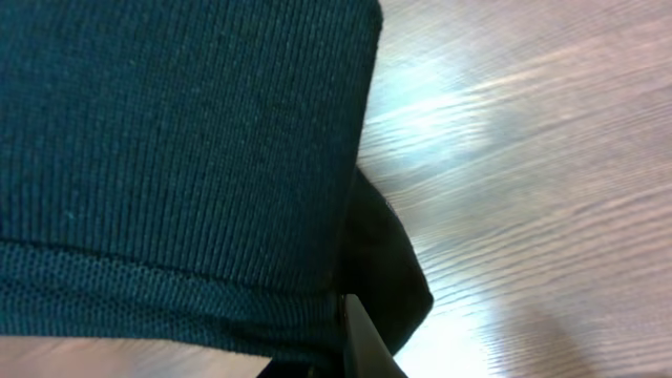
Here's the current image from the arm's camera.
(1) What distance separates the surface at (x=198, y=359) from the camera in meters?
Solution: 0.470
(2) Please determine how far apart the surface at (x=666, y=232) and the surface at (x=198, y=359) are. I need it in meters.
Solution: 0.570
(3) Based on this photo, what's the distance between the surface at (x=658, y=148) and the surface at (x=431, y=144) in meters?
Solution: 0.221
